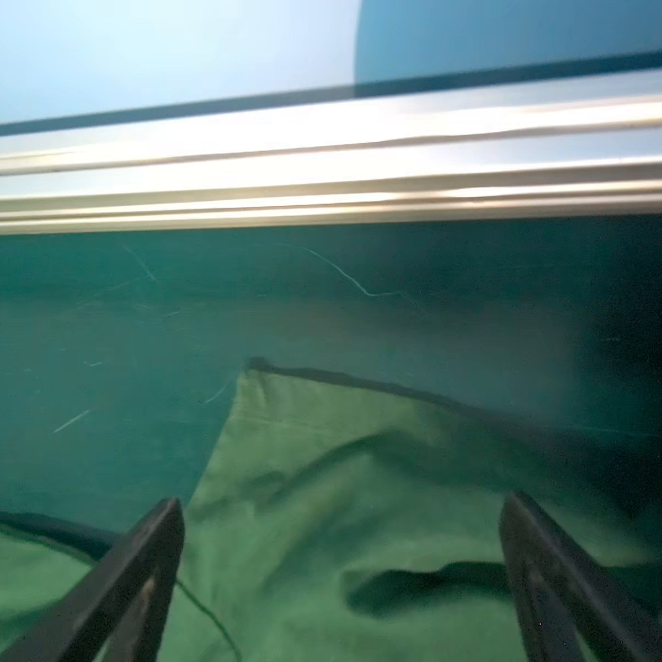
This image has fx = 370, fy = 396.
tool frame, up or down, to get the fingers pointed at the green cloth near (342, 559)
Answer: Down.
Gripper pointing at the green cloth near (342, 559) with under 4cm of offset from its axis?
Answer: No.
